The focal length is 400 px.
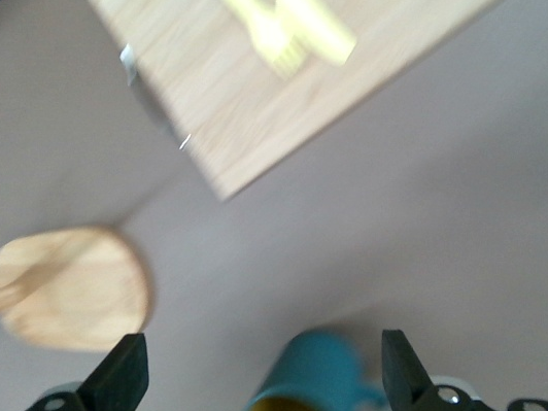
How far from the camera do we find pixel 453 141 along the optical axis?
308mm

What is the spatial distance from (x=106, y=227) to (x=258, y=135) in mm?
208

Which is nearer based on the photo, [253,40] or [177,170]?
[253,40]

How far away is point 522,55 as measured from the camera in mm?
285

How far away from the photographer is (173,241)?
0.41 meters

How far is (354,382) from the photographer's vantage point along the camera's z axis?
326mm

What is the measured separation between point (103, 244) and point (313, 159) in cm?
23.8

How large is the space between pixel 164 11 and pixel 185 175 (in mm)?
147

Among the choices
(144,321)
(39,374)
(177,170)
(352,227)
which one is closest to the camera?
(352,227)

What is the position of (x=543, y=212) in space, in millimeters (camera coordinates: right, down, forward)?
(208, 6, 297)

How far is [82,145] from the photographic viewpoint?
1.399 feet

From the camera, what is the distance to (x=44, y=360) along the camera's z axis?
0.49 m

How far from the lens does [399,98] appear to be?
317mm

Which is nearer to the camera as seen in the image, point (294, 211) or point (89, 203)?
point (294, 211)

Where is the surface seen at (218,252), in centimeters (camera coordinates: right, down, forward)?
(-5.4, 4.6, 39.7)

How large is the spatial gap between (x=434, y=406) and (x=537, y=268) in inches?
10.28

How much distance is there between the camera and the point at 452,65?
30.0 cm

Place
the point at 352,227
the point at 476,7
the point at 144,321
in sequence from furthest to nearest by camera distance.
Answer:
1. the point at 144,321
2. the point at 352,227
3. the point at 476,7

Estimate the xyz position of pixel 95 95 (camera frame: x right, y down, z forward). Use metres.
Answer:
(-0.181, -0.112, 0.407)

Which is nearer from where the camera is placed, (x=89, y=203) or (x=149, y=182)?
(x=149, y=182)

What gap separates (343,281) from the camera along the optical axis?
0.36m

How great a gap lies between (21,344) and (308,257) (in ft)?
1.25

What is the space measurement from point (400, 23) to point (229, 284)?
0.920 feet
